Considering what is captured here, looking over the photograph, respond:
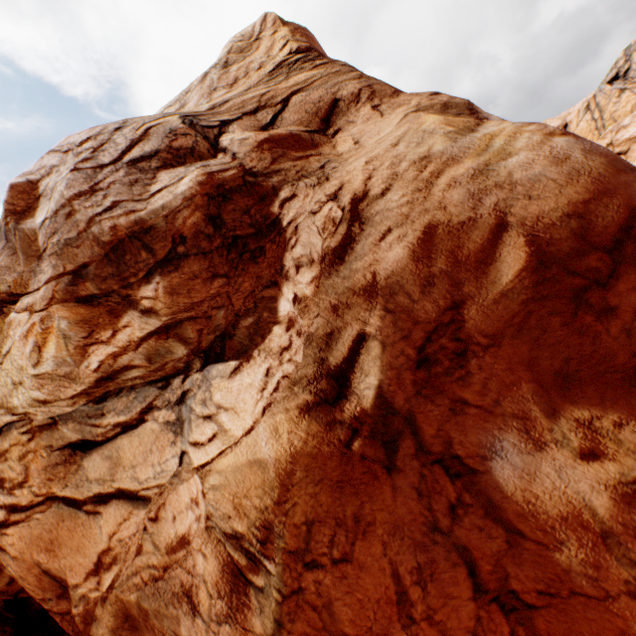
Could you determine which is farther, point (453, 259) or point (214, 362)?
point (214, 362)

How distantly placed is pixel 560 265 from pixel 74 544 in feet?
40.1

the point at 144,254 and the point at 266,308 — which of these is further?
the point at 144,254

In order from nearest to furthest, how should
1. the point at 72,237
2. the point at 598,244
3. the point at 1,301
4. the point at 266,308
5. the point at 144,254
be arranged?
the point at 598,244
the point at 266,308
the point at 144,254
the point at 72,237
the point at 1,301

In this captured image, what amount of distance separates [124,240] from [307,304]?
228 inches

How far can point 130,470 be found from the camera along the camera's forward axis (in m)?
7.47

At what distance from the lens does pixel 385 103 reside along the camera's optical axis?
1066 cm

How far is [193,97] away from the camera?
15422 millimetres

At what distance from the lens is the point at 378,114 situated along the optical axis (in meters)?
10.6

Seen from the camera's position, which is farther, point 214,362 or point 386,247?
point 214,362

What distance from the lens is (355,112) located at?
11.1 metres

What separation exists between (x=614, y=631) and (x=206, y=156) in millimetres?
14687

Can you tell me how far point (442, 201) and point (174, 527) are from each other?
8867 mm

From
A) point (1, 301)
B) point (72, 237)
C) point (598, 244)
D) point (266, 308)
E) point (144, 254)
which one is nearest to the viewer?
point (598, 244)

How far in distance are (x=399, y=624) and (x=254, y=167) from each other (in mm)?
10869

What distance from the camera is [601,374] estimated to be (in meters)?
5.96

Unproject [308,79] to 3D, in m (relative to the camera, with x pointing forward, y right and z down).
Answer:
(12.90, -0.38, -9.65)

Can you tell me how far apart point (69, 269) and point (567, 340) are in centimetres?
1301

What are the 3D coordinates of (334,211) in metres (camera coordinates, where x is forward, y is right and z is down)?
(7.80, 0.40, -2.62)

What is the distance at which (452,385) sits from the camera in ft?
21.1

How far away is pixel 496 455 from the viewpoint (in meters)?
6.11

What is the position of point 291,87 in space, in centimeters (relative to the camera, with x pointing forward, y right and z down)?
(1263, -105, -914)

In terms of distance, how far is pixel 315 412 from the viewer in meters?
6.51
